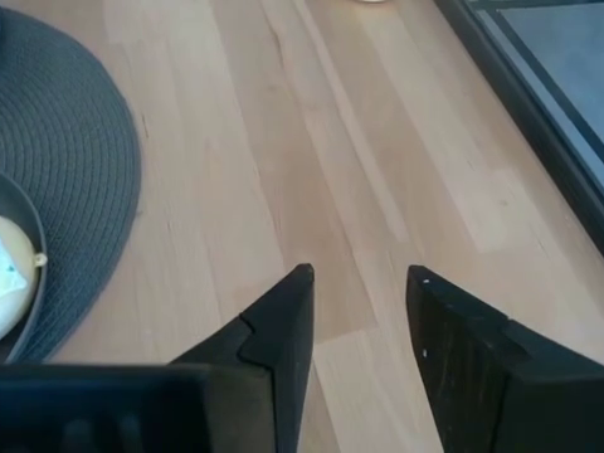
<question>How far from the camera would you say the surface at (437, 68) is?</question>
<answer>Roughly 15.0 inches from the viewpoint.</answer>
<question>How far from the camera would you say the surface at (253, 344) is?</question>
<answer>Roughly 2.6 inches from the viewpoint.</answer>
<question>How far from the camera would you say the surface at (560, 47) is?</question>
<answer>Roughly 77.7 inches from the viewpoint.</answer>
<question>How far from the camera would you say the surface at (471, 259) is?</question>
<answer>Roughly 11.1 inches from the viewpoint.</answer>
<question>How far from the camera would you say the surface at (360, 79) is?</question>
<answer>Roughly 14.2 inches from the viewpoint.</answer>
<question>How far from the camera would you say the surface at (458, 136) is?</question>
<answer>Roughly 13.4 inches from the viewpoint.</answer>
